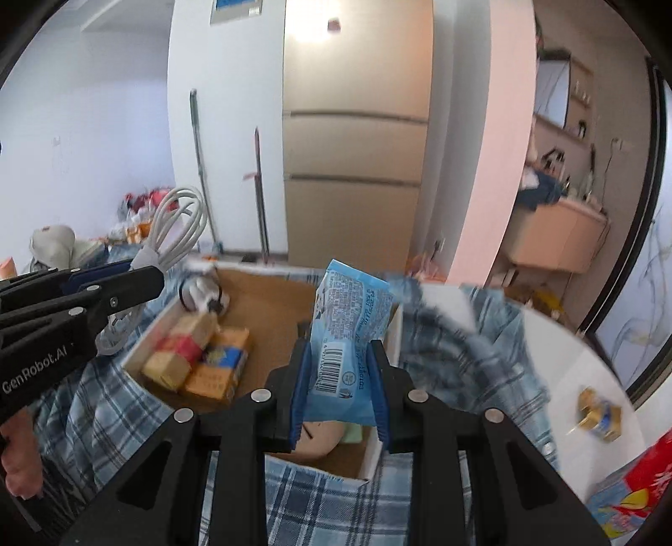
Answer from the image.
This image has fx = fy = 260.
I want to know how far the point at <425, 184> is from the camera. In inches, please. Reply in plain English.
The distance from the camera to the point at <425, 184> is 54.7 in.
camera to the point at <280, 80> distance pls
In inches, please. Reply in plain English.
Along the camera's viewing axis, the point at <280, 80> is 42.1 in out.
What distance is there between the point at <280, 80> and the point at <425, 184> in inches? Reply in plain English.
Taking depth into account, the point at <280, 80> and the point at <425, 184> are 40.5 in apart.
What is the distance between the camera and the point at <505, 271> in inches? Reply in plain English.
By my estimate, the point at <505, 271> is 61.9 in from the camera.
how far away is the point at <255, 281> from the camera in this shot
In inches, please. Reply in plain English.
Looking through the camera, the point at <255, 281> is about 12.2 in away.
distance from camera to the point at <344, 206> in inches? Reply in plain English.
The depth of the point at <344, 206> is 38.4 in.
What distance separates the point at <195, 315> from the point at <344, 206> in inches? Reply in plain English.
The point at <344, 206> lies at a distance from the point at <195, 315> of about 32.3 in.
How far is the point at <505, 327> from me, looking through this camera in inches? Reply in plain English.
Along the camera's viewing axis, the point at <505, 327> is 10.6 in out.
